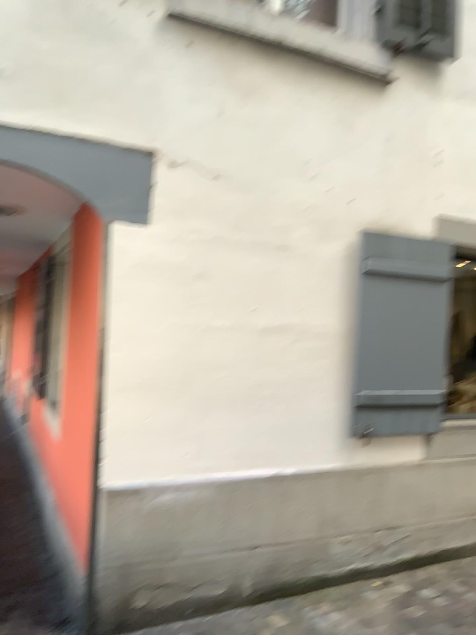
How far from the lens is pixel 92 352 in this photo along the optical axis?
2.52 metres

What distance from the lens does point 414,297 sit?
10.8ft

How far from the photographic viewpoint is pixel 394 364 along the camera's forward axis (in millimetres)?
3232

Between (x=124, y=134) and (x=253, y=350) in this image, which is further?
(x=253, y=350)

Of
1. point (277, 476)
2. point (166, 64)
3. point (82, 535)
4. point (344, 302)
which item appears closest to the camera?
point (82, 535)

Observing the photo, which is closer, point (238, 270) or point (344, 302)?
point (238, 270)

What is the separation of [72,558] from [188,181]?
7.08 ft

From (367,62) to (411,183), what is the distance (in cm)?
78

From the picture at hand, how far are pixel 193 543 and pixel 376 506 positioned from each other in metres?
1.19

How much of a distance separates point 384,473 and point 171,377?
150 cm

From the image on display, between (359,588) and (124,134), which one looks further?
(359,588)

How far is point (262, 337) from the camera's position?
115 inches

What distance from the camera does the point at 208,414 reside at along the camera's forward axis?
2.77 meters

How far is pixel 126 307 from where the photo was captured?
2609mm

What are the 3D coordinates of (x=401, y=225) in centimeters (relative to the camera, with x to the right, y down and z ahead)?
(102, -56, 332)

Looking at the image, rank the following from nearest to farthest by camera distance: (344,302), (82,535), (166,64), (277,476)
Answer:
(82,535), (166,64), (277,476), (344,302)

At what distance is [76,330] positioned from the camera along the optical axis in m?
2.55

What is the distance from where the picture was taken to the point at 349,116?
10.4ft

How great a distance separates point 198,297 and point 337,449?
1.23 meters

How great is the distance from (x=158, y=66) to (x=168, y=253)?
93cm

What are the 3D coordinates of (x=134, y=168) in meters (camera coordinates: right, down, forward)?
(-0.53, -0.73, 2.64)

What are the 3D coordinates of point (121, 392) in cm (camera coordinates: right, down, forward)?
(-57, 37, 258)

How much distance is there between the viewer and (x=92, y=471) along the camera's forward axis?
98.8 inches
